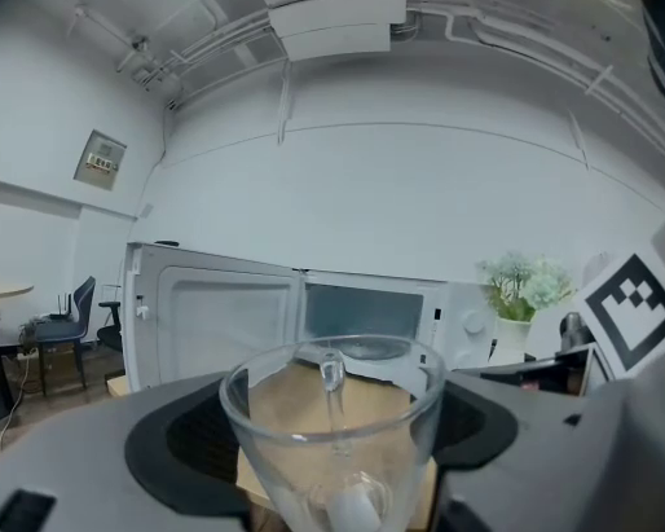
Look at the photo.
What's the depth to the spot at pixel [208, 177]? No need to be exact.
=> ~1576 millimeters
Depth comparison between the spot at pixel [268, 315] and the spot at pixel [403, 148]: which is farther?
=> the spot at pixel [403, 148]
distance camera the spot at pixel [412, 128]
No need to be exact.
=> ~1197 millimeters
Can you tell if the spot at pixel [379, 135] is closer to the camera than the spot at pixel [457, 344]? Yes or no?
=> no
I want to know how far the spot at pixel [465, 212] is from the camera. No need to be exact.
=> ~1056 millimeters
